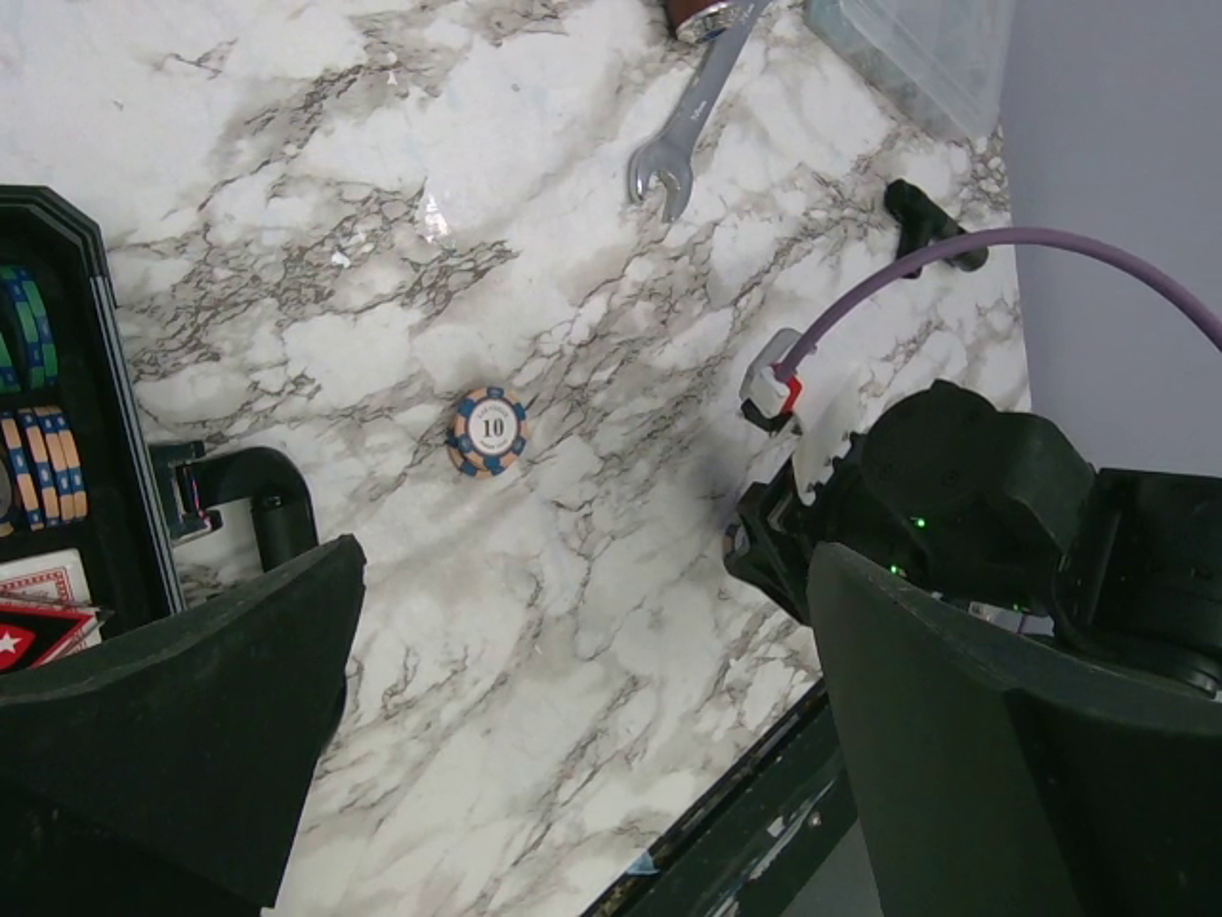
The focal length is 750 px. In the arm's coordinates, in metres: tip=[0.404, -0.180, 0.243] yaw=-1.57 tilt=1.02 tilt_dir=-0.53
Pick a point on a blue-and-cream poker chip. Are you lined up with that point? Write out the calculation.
Blue-and-cream poker chip: at (489, 430)
Going straight down, the gripper lands at: (290, 496)
Gap right in the picture ~ 0.099 m
Gap up in the picture ~ 0.027 m
Picture right, in the arm's axes = (cos(yaw), sin(yaw)) = (cos(-1.57), sin(-1.57)) = (0.001, -1.000)
Picture up, in the arm's axes = (-sin(yaw), cos(yaw)) = (1.000, 0.001)
Move = gap right * picture right + gap up * picture up = 0.099 * (0.001, -1.000) + 0.027 * (1.000, 0.001) = (0.027, -0.099) m
Target = tip + move = (0.404, -0.180) + (0.027, -0.099) = (0.431, -0.279) m
Length of the move = sqrt(0.027**2 + (-0.099)**2) = 0.103 m
Lined up (within 0.02 m)? 0.103 >= 0.02, so no
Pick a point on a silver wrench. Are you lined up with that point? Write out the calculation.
Silver wrench: at (663, 157)
Going straight down, the gripper lands at: (290, 496)
Gap right in the picture ~ 0.214 m
Gap up in the picture ~ 0.186 m
Picture right, in the arm's axes = (cos(yaw), sin(yaw)) = (cos(-1.57), sin(-1.57)) = (0.001, -1.000)
Picture up, in the arm's axes = (-sin(yaw), cos(yaw)) = (1.000, 0.001)
Move = gap right * picture right + gap up * picture up = 0.214 * (0.001, -1.000) + 0.186 * (1.000, 0.001) = (0.186, -0.214) m
Target = tip + move = (0.404, -0.180) + (0.186, -0.214) = (0.590, -0.394) m
Length of the move = sqrt(0.186**2 + (-0.214)**2) = 0.284 m
Lined up (within 0.02 m)? 0.284 >= 0.02, so no
